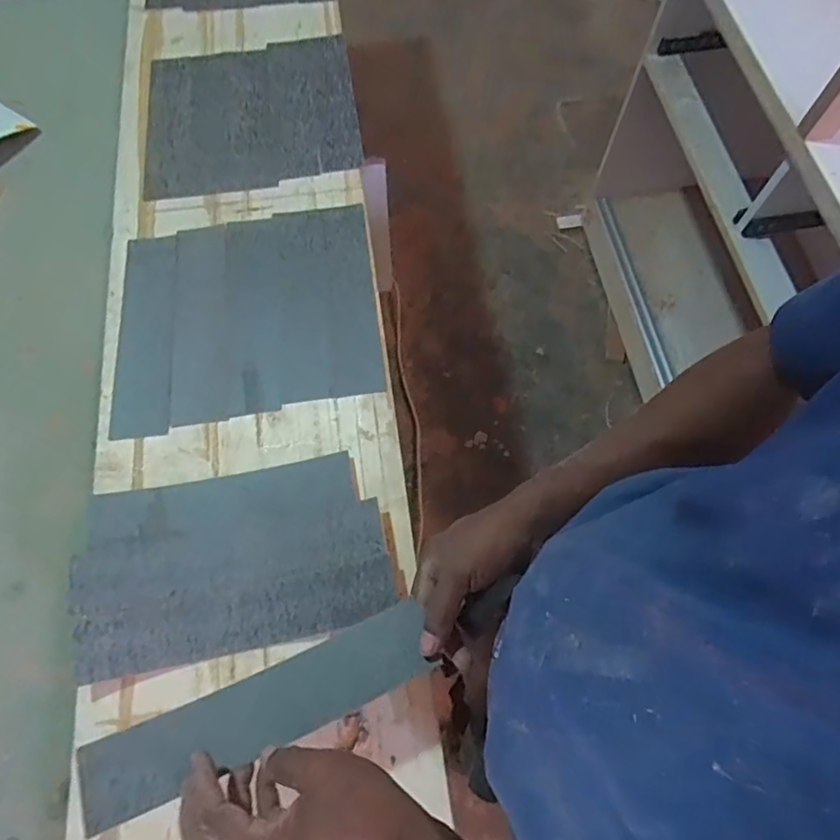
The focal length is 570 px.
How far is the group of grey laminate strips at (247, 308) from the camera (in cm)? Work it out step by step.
Endpoints: (119, 342), (373, 298)
Actual size ~ 29.2 cm
Apparent size = sqrt((373 - 119)**2 + (342 - 298)**2) = 258 px
Depth = focal length * actual size / apparent size = 570 * 29.2 / 258 = 64.5 cm
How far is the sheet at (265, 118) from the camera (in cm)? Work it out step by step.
Endpoints: (147, 133), (354, 104)
Actual size ~ 28.1 cm
Apparent size = sqrt((354 - 147)**2 + (133 - 104)**2) = 209 px
Depth = focal length * actual size / apparent size = 570 * 28.1 / 209 = 76.6 cm
